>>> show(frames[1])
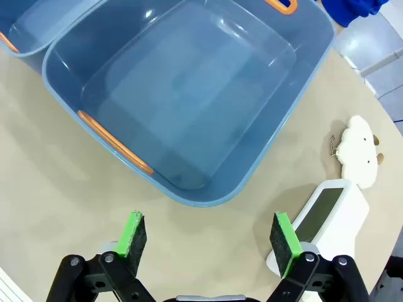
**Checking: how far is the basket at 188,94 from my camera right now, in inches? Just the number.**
10.2

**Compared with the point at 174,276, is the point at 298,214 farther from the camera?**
yep

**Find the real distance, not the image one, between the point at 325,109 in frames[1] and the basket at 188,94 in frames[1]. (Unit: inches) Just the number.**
7.9

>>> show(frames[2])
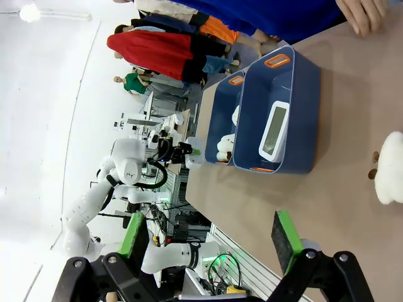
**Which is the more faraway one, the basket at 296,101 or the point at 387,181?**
basket at 296,101

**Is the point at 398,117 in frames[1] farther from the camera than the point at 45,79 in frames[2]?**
nope

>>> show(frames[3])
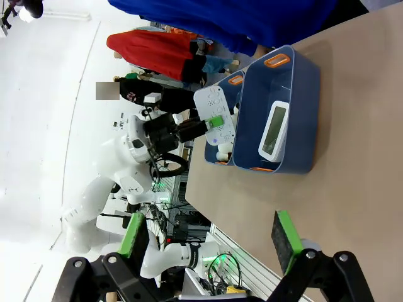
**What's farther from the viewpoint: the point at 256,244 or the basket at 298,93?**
point at 256,244

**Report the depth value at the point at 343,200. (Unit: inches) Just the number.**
14.1

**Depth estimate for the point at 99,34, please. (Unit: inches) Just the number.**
126.3

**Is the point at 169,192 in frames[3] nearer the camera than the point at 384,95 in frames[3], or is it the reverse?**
point at 384,95 in frames[3]

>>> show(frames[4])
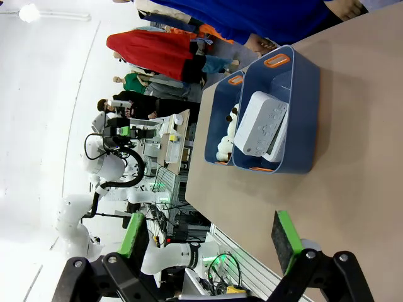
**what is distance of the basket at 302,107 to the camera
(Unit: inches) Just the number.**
16.4

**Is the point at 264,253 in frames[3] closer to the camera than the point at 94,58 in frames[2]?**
yep

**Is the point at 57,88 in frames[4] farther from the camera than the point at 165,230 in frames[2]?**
yep

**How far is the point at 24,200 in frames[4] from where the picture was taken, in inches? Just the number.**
114.4

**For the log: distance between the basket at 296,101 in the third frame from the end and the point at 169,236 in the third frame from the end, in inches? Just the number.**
79.4

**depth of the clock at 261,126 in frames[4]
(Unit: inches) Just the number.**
18.4

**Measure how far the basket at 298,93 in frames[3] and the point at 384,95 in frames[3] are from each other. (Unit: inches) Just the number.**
6.7

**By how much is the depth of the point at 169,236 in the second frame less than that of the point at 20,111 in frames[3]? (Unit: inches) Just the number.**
26.2

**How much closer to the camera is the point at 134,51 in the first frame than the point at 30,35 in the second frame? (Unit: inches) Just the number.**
97.3

